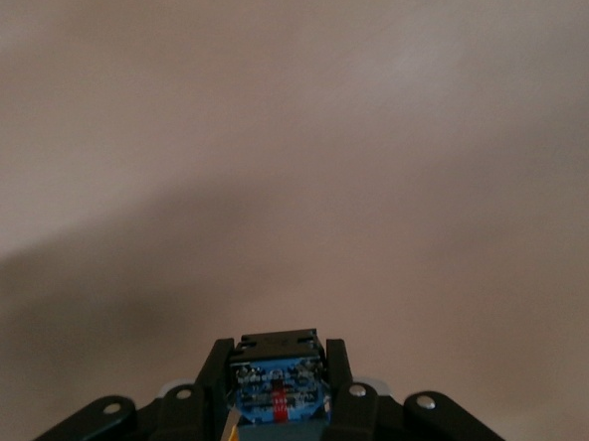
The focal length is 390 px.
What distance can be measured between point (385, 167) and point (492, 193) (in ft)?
0.404

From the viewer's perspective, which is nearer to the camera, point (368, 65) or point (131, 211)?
point (368, 65)

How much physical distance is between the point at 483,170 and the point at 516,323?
7.45 inches

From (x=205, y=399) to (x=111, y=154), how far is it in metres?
0.349

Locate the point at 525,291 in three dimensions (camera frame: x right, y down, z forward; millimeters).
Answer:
(268, 83, 437)

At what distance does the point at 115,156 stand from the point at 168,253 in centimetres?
11.6

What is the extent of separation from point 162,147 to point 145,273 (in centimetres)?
14.0

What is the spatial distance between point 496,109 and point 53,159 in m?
0.465

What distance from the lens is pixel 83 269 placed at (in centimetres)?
42.8

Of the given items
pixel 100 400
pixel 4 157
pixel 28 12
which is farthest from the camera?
pixel 4 157

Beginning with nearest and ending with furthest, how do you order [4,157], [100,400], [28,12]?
1. [100,400]
2. [28,12]
3. [4,157]

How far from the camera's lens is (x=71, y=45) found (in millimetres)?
379

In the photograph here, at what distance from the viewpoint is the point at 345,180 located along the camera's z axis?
410 mm

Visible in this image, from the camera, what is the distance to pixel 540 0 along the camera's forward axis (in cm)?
37.1

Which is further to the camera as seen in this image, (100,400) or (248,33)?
(248,33)

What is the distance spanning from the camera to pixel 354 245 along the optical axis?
0.425m

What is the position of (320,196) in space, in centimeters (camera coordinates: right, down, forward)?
(2.8, -2.6, 41.3)

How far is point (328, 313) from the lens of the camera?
44.1 centimetres

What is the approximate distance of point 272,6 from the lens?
0.372 meters

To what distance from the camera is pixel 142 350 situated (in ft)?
1.474

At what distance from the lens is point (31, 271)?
42.8 centimetres

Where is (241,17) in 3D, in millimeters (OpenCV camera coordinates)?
(-52, -199, 374)

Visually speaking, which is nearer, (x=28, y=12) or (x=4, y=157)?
(x=28, y=12)
